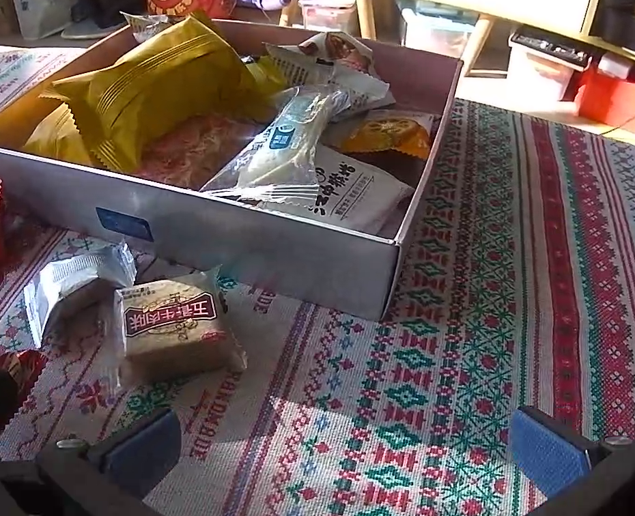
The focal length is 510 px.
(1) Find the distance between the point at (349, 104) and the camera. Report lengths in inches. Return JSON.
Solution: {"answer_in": 11.4}
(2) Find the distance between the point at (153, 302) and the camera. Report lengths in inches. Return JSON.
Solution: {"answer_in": 7.4}
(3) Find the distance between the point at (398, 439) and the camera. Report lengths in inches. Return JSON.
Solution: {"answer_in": 6.9}
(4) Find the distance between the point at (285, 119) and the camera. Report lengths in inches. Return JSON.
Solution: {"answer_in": 8.7}
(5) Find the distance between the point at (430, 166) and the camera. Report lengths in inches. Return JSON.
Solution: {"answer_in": 8.5}
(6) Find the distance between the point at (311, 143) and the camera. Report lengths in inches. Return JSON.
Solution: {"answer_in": 8.2}
